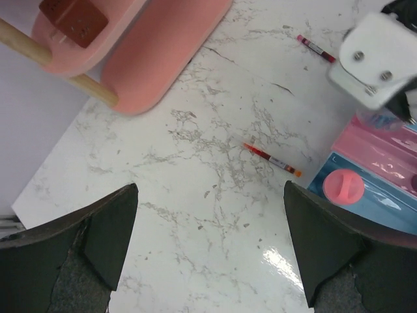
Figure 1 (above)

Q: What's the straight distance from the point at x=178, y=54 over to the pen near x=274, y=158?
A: 0.296 meters
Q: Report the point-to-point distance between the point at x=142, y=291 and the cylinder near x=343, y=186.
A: 0.404 meters
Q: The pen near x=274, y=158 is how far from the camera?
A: 0.444 meters
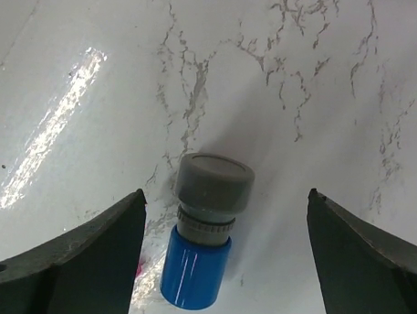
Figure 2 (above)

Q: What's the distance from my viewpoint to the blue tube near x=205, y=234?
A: 0.148 meters
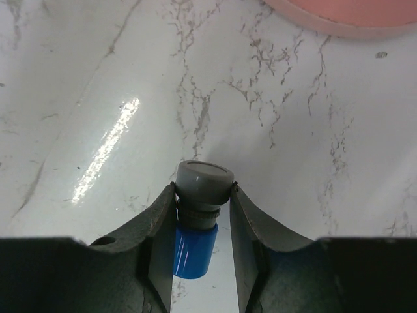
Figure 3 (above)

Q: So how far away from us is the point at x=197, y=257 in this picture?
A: 0.142 meters
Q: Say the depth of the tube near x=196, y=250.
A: 0.140 meters
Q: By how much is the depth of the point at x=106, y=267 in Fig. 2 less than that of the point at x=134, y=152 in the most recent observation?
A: 0.076 meters
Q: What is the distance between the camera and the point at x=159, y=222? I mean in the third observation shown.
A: 0.092 meters
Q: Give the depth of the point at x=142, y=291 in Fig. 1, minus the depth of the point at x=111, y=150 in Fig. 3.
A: 0.297 meters
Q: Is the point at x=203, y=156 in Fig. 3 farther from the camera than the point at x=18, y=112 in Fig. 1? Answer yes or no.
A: no
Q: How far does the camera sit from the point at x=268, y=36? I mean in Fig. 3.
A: 0.165 meters
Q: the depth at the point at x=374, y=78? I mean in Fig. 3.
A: 0.165 meters
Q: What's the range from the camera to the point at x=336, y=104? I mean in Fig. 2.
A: 0.162 meters
